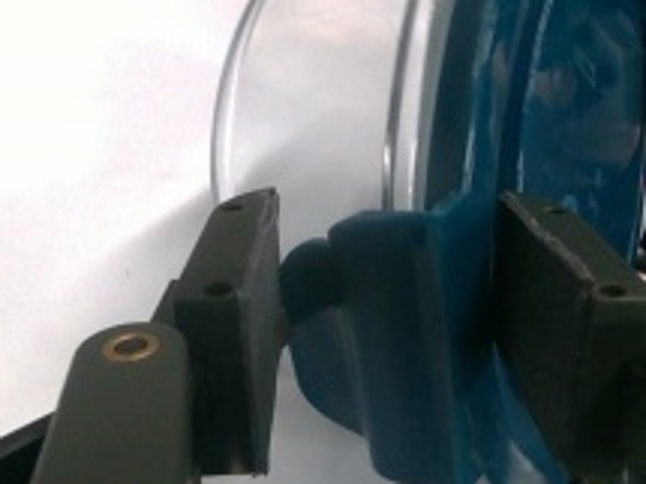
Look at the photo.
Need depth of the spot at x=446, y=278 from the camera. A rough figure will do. approx. 0.10 metres
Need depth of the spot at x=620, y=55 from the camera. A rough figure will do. approx. 0.18 metres
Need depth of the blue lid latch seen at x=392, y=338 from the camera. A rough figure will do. approx. 0.11 metres
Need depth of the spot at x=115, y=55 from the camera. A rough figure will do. approx. 0.20 metres
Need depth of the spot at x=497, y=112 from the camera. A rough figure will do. approx. 0.11 metres
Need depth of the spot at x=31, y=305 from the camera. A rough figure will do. approx. 0.15 metres
